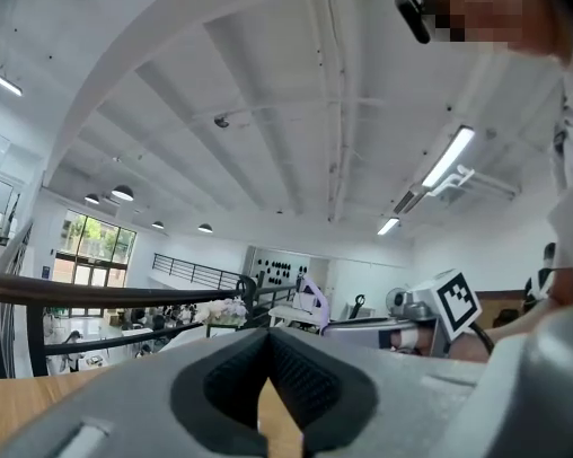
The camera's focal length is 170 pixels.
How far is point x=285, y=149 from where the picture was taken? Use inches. Approximately 138.4 inches.
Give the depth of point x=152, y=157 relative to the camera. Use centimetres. Approximately 376.8 centimetres.
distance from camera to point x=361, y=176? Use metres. Approximately 3.613 metres.
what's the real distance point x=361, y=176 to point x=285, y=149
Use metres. Approximately 1.724 metres.
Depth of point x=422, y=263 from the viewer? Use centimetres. Approximately 458.6 centimetres.
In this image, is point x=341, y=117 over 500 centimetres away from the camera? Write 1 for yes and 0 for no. 0
